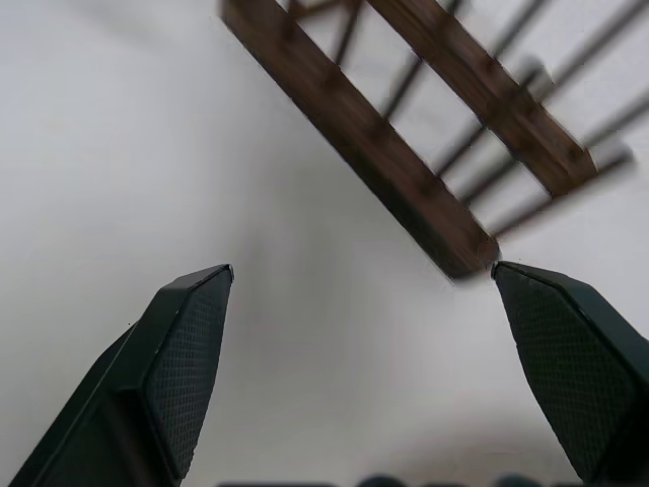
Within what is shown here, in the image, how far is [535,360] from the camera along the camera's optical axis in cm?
8.4

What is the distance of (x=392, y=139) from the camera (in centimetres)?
19.0

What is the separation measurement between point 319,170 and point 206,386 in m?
0.13

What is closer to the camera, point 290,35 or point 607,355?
point 607,355

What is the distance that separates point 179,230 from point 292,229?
48 mm

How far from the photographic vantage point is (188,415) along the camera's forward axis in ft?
0.24

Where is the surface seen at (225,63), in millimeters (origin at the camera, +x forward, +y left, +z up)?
(202, 47, 91)

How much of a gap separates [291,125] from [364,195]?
5.1cm

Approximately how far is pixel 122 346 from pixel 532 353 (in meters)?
0.08

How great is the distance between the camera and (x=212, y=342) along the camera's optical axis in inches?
3.49

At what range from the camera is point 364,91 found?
0.700ft

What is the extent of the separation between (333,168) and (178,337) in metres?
0.14

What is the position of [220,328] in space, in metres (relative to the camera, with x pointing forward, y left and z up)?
(0.096, 0.024, -0.020)

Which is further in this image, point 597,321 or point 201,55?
point 201,55

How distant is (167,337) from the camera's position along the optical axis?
0.217ft

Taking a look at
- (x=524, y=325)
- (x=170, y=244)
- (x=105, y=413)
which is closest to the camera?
(x=105, y=413)

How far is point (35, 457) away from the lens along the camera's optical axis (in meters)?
0.05

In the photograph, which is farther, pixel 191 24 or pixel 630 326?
pixel 191 24

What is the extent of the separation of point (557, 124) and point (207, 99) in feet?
0.52

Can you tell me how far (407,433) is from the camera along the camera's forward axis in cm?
15.7

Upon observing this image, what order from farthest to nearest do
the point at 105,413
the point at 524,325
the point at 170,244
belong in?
the point at 170,244 → the point at 524,325 → the point at 105,413

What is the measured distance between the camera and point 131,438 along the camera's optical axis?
0.06 m

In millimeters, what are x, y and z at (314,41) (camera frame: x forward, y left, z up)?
(218, 2, 111)
